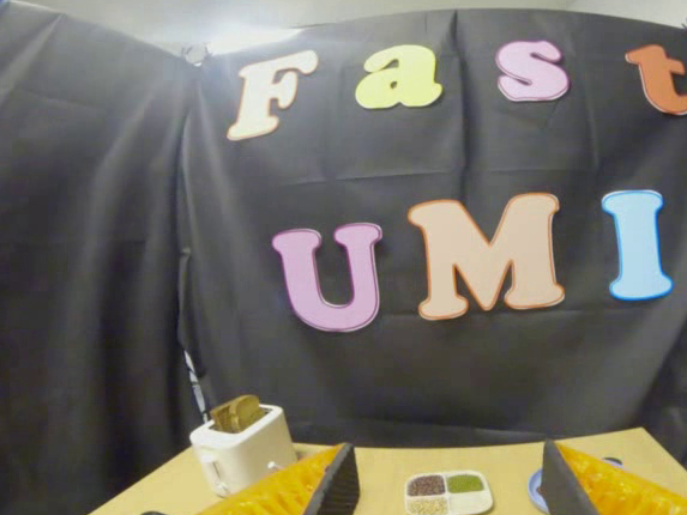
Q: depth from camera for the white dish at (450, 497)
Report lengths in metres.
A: 0.549
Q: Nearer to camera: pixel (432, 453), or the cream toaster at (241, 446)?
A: cream toaster at (241, 446)
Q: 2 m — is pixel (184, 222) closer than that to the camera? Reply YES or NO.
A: YES
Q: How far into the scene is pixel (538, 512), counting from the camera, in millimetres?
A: 459
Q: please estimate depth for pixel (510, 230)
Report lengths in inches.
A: 33.1
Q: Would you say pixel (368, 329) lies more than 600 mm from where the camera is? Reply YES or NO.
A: YES
